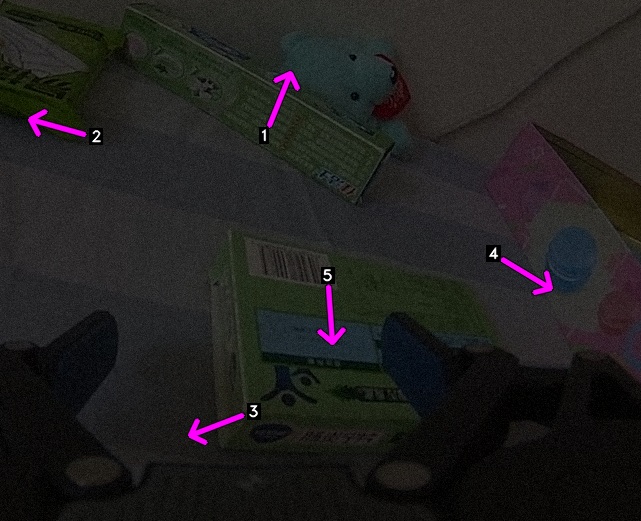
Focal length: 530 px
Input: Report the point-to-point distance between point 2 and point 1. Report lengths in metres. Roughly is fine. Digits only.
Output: 0.17
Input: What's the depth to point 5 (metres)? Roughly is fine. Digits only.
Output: 0.18
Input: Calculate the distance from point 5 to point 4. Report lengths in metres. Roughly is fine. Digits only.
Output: 0.23
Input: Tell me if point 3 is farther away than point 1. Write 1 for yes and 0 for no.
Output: 0
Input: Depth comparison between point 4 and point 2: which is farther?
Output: point 4
